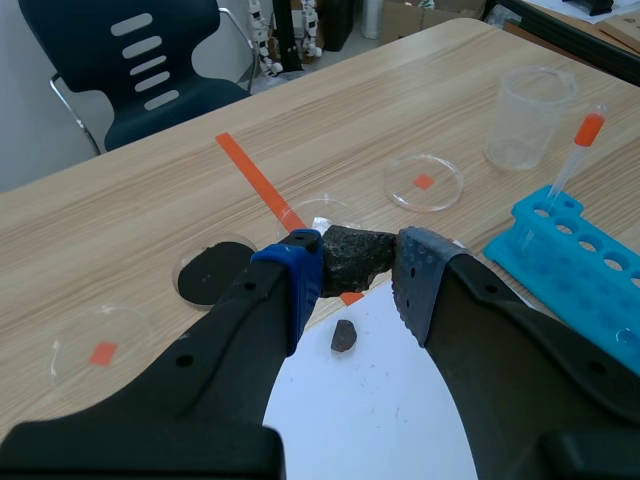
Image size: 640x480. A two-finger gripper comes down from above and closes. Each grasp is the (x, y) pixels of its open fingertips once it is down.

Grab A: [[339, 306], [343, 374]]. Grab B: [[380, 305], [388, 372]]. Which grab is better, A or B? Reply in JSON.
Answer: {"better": "A", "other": "misses"}

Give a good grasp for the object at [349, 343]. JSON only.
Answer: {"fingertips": [[323, 333], [367, 345]]}

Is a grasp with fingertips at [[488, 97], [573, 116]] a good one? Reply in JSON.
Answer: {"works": true}

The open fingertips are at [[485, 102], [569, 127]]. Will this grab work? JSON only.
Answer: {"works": true}

